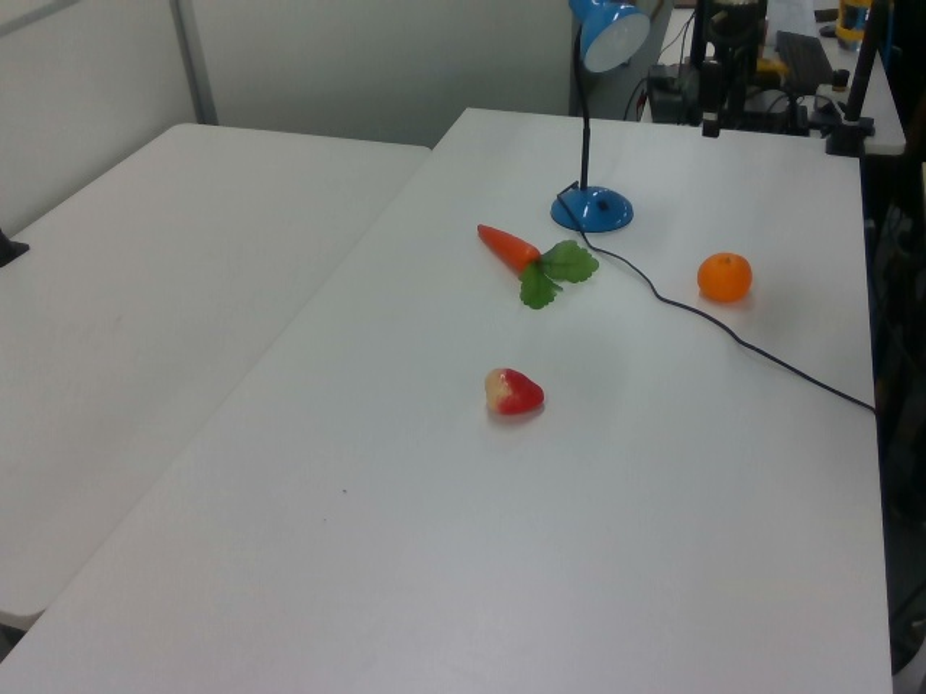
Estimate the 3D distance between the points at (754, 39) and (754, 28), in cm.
1.5
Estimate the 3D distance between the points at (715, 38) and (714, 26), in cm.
1.4
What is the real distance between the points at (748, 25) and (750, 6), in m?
0.021
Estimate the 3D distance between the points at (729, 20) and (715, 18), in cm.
1.8
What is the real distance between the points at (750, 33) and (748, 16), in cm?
2.2
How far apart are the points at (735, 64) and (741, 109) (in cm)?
10.4
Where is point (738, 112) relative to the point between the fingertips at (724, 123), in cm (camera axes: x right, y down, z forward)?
2.7, -2.2, 2.5
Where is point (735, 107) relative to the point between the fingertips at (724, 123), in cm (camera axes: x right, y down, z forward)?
2.3, -2.8, 2.4
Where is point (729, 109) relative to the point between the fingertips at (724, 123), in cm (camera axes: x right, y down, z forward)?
1.7, -2.7, 3.0
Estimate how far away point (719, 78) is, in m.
1.074
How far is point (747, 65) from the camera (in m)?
1.131
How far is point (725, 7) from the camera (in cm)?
107.3
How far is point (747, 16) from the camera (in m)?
1.057
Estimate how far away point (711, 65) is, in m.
1.073
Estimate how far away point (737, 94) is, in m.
1.188
